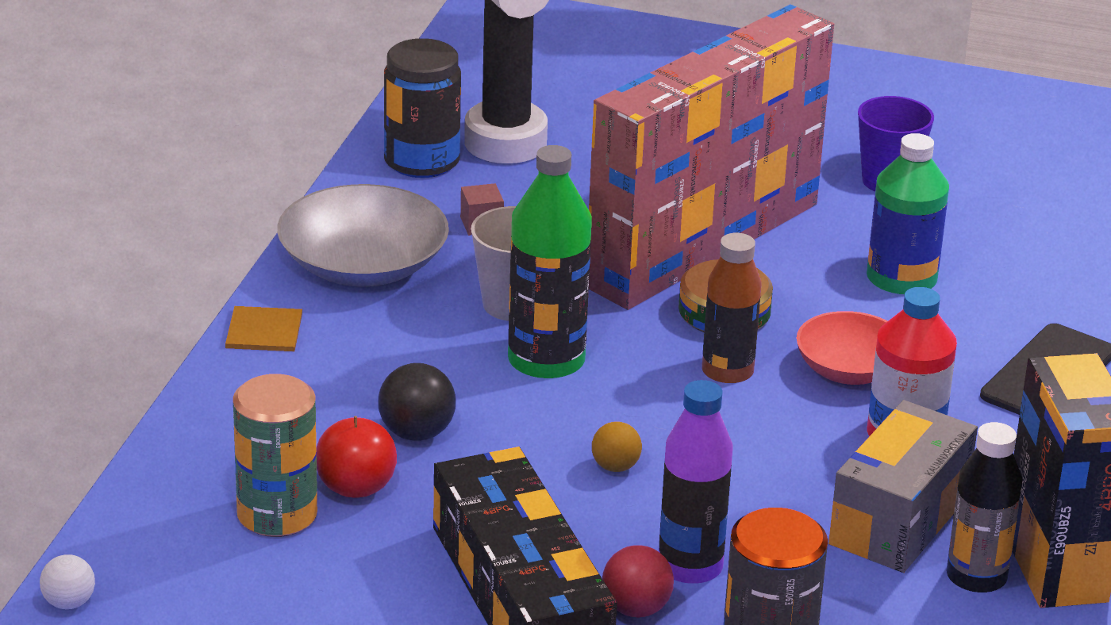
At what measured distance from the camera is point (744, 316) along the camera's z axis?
8.213ft

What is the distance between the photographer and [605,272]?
8.643 ft

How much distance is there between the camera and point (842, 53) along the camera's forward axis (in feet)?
10.08

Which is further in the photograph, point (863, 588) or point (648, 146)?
point (648, 146)

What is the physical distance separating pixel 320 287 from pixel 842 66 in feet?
2.30

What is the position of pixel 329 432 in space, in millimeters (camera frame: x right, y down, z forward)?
(-187, 99, 2360)

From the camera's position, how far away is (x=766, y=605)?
217.0 centimetres

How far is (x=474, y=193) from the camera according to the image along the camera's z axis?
8.969ft

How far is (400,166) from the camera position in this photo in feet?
9.24

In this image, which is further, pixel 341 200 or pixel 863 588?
pixel 341 200

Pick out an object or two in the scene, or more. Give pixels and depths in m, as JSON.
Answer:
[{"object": "block", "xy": [478, 202], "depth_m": 2.721}, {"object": "box", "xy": [515, 544], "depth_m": 2.225}]

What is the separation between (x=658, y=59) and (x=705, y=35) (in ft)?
0.26

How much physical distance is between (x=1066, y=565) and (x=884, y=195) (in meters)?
0.49

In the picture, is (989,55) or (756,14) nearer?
(989,55)

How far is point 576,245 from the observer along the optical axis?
2470 mm

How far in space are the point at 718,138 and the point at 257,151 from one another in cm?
193.2

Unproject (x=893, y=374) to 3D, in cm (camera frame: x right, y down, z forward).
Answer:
(28.7, 5.3, 242.1)

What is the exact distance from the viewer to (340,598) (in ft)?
7.44
